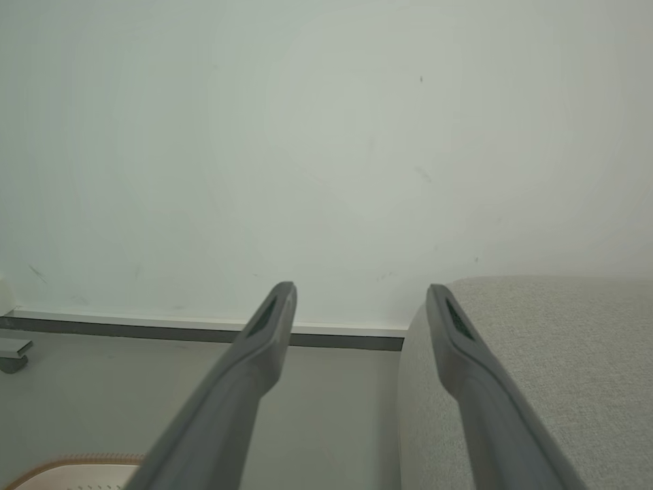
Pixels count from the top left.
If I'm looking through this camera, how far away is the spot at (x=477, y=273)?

Around 68.6 centimetres.

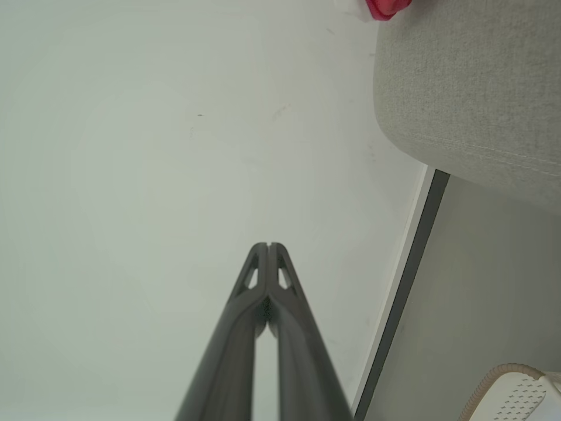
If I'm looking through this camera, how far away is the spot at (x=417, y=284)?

Around 78.0 centimetres.

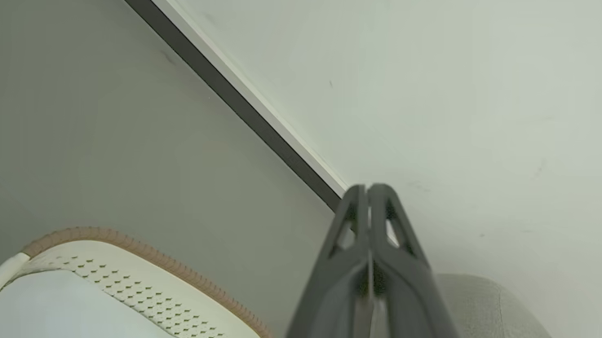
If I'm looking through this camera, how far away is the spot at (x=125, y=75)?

Around 64.2 centimetres.

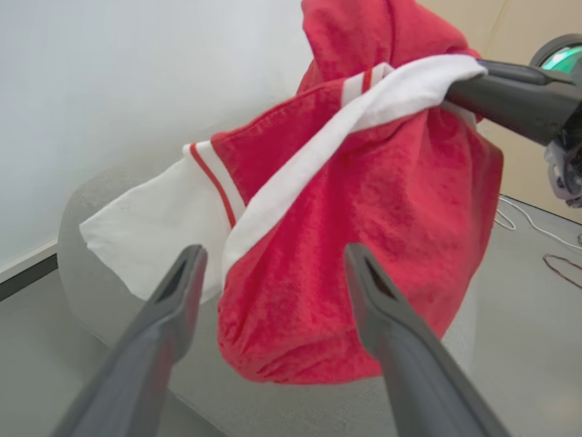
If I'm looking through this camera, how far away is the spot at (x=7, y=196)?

Around 56.4 centimetres.

